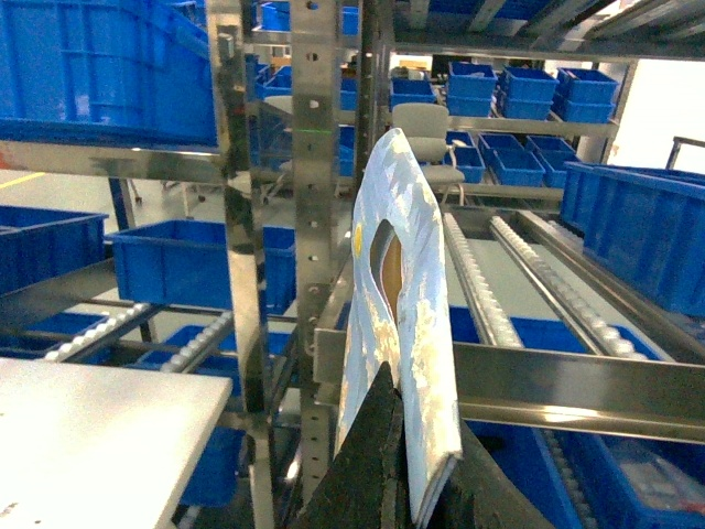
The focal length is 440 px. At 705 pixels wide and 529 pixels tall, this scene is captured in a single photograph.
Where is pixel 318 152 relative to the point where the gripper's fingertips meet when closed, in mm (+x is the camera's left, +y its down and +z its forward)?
(62, -168, 430)

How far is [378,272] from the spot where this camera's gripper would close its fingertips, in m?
0.03

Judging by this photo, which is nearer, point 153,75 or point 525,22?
point 153,75

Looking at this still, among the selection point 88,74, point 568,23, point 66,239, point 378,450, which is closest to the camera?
point 378,450

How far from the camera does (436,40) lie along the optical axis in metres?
1.14

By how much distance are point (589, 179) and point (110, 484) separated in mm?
1147

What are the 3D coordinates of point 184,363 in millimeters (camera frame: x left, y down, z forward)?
(338, 171, 833)

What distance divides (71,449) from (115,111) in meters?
0.41

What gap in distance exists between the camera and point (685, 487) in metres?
1.01

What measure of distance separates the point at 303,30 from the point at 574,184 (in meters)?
0.95

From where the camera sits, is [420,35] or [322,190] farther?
[420,35]

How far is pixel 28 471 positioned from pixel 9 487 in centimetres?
2.3

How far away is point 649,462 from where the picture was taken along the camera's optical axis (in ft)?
3.51

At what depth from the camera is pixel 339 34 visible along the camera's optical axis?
1.679 ft

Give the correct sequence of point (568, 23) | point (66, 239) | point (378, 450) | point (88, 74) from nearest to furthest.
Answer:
1. point (378, 450)
2. point (88, 74)
3. point (568, 23)
4. point (66, 239)

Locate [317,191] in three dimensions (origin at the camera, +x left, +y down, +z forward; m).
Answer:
(0.056, -0.103, 0.553)

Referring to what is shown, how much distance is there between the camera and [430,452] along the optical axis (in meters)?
0.07

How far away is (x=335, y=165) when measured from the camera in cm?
55.7

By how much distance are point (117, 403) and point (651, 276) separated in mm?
796

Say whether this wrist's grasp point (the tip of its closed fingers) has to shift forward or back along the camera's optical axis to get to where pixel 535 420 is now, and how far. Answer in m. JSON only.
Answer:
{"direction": "forward", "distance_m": 0.416}

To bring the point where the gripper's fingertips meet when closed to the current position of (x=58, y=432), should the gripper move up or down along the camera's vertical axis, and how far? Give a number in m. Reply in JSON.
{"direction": "down", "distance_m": 0.184}

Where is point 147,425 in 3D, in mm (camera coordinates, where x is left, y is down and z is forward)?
(285, 203, 579)

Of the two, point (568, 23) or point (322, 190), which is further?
point (568, 23)

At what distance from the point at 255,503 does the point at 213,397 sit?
30.7cm

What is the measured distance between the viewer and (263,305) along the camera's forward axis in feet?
2.09

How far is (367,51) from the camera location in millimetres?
1023

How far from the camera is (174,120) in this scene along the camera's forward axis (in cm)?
61.3
